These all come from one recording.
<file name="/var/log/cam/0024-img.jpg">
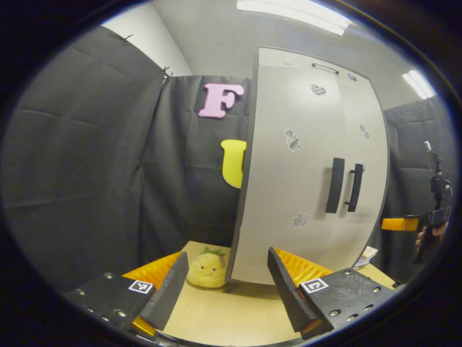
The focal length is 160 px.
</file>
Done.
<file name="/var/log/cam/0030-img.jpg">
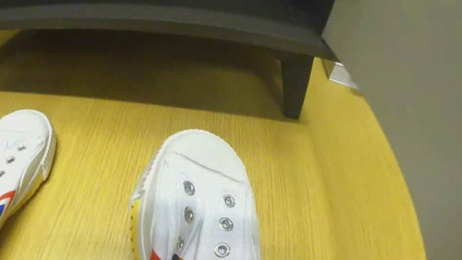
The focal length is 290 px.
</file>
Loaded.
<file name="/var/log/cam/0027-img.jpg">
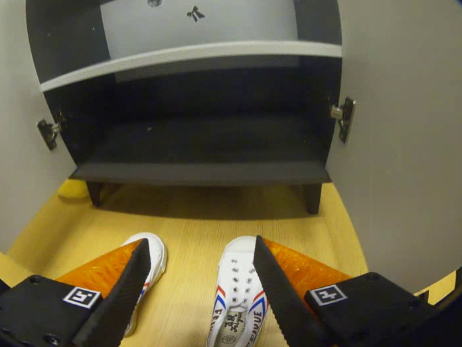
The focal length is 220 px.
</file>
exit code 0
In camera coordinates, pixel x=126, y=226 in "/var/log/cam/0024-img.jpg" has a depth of 0.789 meters.
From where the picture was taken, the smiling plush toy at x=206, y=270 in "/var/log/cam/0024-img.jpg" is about 0.553 meters away.
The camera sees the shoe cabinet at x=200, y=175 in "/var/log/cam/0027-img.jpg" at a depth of 0.305 meters.
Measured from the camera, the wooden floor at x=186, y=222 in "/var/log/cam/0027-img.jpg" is 0.379 meters away.
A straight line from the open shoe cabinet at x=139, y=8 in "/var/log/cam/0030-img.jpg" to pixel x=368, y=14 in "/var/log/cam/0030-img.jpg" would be 0.203 meters long.
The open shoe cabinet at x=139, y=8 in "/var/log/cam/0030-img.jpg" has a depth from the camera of 0.240 meters.
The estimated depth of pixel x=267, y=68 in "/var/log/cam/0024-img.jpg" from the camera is 0.395 meters.
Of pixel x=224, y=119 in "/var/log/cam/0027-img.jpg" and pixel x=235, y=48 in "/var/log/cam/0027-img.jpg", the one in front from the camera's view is pixel x=235, y=48 in "/var/log/cam/0027-img.jpg".
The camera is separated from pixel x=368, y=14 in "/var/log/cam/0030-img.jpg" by 0.189 meters.
